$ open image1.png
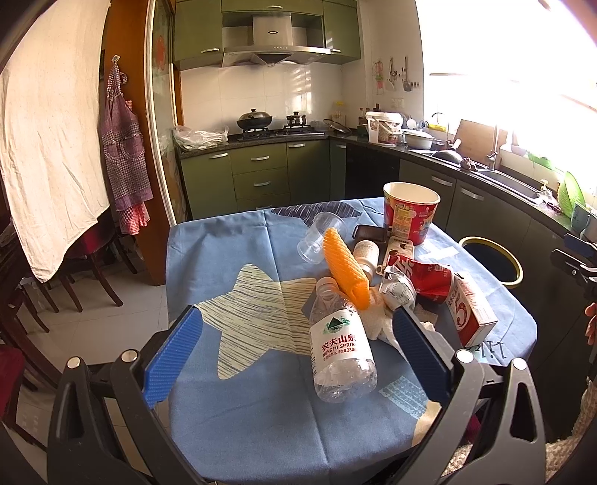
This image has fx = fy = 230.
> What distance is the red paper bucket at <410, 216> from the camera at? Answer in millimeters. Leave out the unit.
410
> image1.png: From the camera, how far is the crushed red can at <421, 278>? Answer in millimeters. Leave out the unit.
293
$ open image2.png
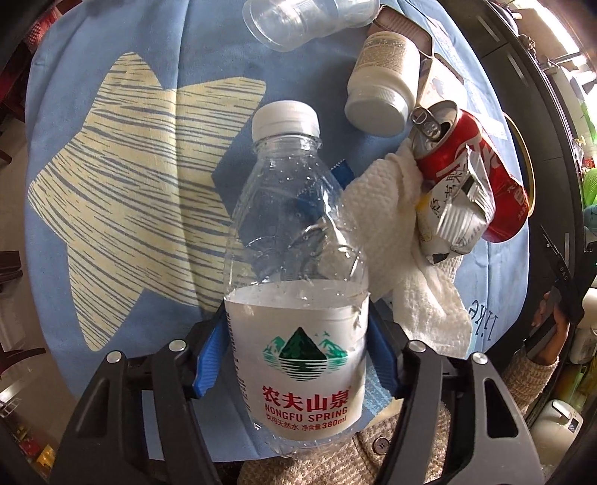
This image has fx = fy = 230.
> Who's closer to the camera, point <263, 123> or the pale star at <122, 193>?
point <263, 123>
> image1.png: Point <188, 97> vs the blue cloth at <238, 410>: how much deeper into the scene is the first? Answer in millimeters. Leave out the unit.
1454
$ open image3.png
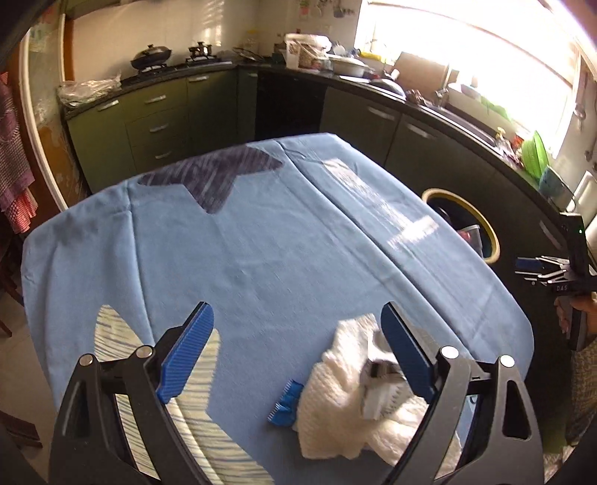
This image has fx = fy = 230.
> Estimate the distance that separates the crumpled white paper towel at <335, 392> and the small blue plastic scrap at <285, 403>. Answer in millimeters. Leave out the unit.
40
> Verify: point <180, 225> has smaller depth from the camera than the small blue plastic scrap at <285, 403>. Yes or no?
No.
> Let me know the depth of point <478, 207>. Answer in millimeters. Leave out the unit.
596
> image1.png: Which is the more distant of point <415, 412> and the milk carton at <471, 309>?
milk carton at <471, 309>
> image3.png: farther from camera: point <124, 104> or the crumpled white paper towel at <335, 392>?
point <124, 104>
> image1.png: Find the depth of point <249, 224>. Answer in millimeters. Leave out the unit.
536
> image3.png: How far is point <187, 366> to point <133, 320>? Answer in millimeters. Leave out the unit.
146
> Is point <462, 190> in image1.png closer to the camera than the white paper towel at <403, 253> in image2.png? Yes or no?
No.
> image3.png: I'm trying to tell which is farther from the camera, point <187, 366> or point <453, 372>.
point <187, 366>
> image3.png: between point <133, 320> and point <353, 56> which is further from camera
point <353, 56>
